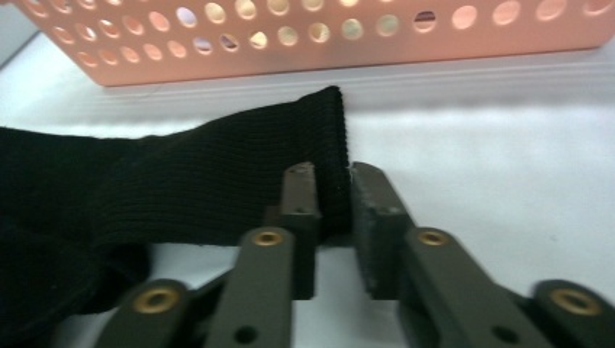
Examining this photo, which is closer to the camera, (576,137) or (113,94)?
(576,137)

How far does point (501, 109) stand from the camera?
12.4cm

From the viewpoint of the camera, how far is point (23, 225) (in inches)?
4.86

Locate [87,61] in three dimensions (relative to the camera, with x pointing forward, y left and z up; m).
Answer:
(0.179, 0.126, 0.064)

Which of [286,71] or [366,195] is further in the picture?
[286,71]

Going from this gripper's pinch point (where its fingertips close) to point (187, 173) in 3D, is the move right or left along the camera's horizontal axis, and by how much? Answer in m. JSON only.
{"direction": "left", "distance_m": 0.048}

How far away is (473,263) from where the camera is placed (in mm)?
61

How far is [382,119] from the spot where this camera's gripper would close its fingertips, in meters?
0.044

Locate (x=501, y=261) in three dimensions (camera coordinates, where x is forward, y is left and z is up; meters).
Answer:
(0.093, -0.058, -0.026)

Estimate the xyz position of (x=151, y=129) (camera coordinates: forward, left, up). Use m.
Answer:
(0.165, 0.081, 0.023)

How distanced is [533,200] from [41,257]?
0.163 m

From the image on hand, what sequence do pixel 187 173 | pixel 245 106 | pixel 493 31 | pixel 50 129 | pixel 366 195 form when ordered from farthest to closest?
pixel 50 129, pixel 245 106, pixel 493 31, pixel 187 173, pixel 366 195

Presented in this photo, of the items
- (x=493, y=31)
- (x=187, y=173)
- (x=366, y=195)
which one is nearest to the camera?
(x=366, y=195)

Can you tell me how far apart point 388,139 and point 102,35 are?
6.02 inches

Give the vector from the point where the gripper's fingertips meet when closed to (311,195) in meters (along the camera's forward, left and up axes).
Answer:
(-0.030, 0.008, 0.001)

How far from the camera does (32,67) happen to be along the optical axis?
0.792 ft

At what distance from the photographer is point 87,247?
10.3 cm

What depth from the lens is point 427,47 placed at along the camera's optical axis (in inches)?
5.49

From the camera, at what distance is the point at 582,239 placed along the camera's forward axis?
0.301ft

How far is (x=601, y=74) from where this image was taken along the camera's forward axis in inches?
4.83

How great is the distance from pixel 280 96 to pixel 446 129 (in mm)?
78

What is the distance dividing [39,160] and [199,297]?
0.144 meters

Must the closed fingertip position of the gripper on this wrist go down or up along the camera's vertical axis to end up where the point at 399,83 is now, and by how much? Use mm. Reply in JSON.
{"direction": "up", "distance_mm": 48}

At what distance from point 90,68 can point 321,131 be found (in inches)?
6.18

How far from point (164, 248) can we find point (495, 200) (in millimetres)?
115

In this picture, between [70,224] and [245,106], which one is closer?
[70,224]

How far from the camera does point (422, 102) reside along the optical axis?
0.135 m
